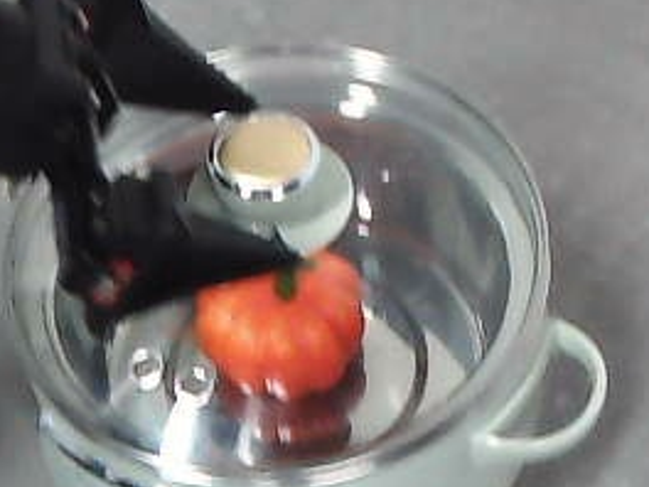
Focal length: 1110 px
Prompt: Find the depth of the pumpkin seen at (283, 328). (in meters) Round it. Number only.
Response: 0.51

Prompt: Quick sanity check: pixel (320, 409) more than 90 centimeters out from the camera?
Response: No.

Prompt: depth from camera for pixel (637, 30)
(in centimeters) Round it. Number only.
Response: 78

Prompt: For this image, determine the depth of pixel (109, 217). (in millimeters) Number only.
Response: 422

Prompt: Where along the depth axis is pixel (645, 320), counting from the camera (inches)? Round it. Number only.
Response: 24

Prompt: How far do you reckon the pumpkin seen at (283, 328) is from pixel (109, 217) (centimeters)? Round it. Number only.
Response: 12

